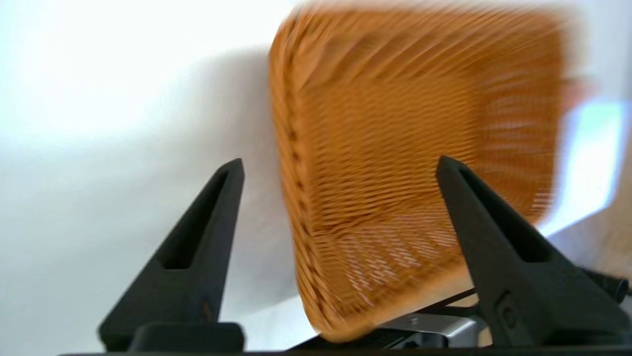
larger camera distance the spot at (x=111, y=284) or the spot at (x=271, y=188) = spot at (x=271, y=188)
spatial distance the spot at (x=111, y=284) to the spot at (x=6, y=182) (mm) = 80
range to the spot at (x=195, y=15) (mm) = 198
